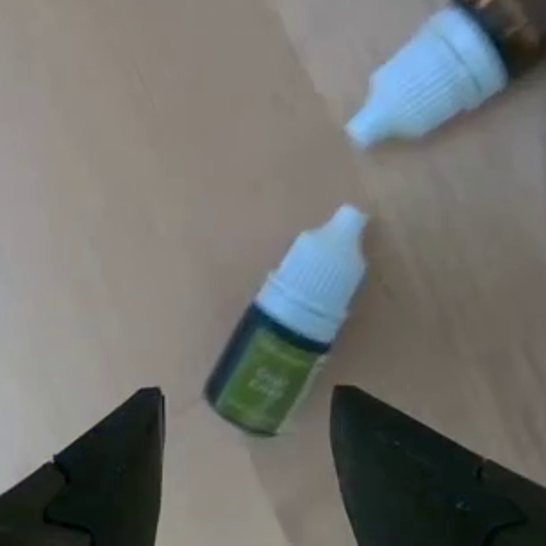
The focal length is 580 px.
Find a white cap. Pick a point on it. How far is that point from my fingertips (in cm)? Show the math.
Where the fingertips would meet: at (244, 406), depth: about 11.0 cm
White cap: at (445, 70), depth: about 9.7 cm
Ahead = object depth - fingertip depth = 9.7 - 11.0 = -1.3 cm
Right of the fingertips: about 3.3 cm
Down from the fingertips: about -5.9 cm
Total distance = sqrt(ahead^2 + right^2 + down^2) = sqrt((-1.3)^2 + 3.3^2 + (-5.9)^2) = 6.9 cm
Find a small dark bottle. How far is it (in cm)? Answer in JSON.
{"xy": [512, 20], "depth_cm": 9.1}
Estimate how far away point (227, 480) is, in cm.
13.7
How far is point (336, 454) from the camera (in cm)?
10.2
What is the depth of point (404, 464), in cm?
7.6
